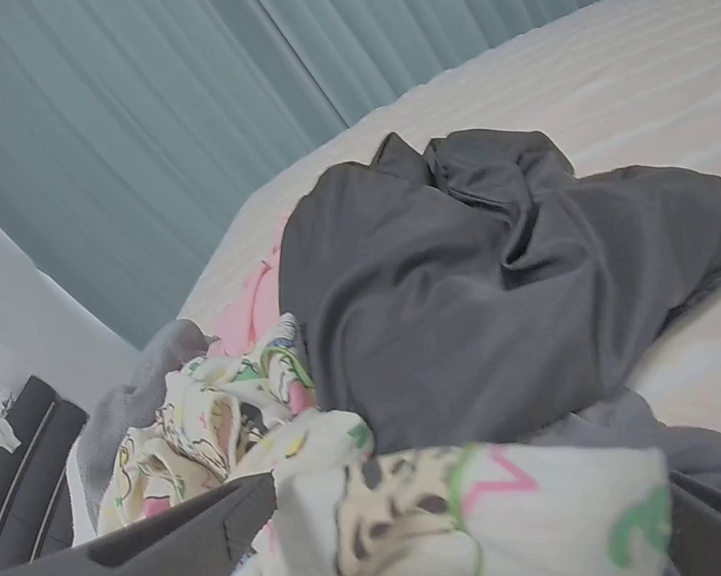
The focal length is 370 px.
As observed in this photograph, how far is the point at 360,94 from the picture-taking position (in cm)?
124.1

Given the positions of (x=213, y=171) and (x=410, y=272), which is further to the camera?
(x=213, y=171)

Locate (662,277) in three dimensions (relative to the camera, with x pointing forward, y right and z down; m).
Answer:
(0.111, 0.112, -0.004)

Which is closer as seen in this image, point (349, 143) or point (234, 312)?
point (234, 312)

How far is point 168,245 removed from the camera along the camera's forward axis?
5.624 feet

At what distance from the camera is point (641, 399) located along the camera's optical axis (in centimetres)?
11.5

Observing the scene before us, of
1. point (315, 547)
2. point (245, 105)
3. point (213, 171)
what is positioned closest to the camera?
point (315, 547)

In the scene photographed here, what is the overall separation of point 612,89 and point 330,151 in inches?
27.32

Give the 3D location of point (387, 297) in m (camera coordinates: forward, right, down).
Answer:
(0.170, 0.012, 0.004)

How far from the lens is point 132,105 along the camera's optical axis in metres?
1.312

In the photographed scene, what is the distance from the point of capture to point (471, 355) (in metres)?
0.120

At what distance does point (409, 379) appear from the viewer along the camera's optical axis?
13.0cm

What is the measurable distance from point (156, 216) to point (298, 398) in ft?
5.707

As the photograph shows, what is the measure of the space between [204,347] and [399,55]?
1185 mm

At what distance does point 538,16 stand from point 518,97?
3.102 ft

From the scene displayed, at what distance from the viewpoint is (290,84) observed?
1212mm

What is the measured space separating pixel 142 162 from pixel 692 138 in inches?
69.59

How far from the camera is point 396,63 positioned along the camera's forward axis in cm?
117.9

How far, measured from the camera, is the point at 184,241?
1703mm

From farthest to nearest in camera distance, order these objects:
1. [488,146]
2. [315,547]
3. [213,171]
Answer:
[213,171] > [488,146] > [315,547]

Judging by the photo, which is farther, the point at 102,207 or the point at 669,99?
the point at 102,207

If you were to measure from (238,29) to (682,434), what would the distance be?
4.806 feet

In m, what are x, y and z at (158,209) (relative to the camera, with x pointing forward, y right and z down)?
(1.602, -0.909, -0.341)
